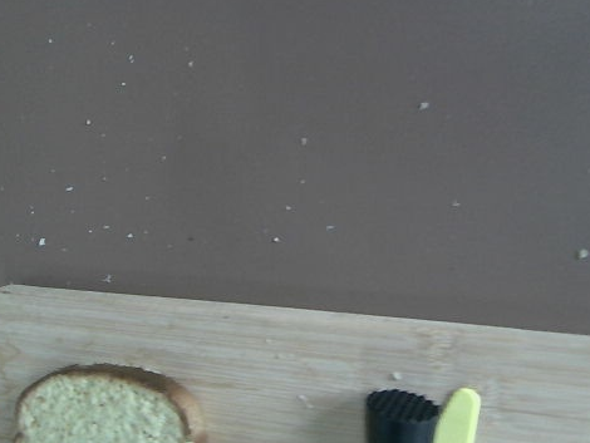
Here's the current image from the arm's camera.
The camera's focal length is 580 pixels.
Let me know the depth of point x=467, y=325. Approximately 28 cm
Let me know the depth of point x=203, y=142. Approximately 31 cm
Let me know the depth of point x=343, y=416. Approximately 29 cm
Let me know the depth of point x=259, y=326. Approximately 29 cm
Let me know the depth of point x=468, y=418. Approximately 27 cm
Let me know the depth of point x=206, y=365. Approximately 30 cm
